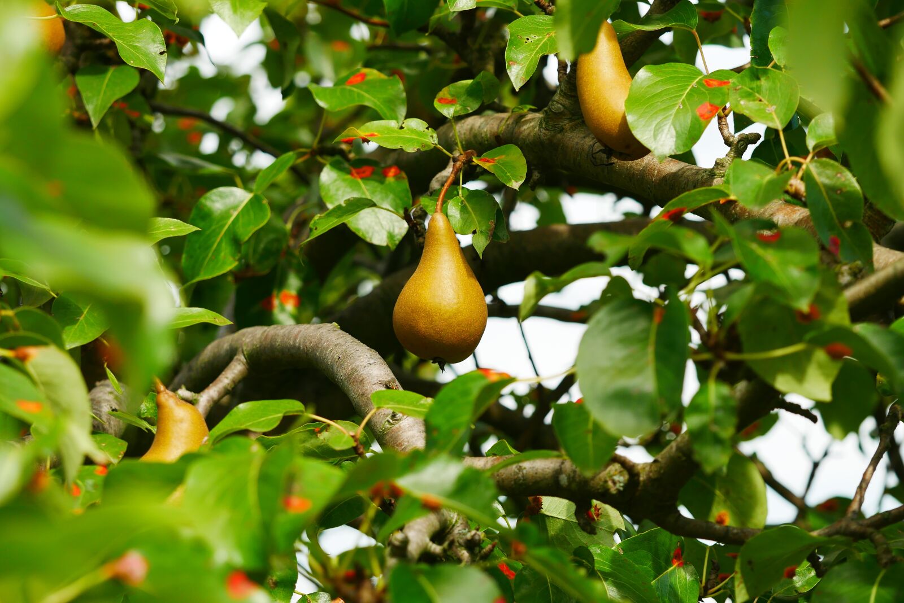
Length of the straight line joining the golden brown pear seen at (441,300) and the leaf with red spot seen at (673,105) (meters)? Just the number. 0.209
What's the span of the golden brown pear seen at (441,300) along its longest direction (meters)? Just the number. 0.105
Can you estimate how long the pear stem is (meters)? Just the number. 0.055
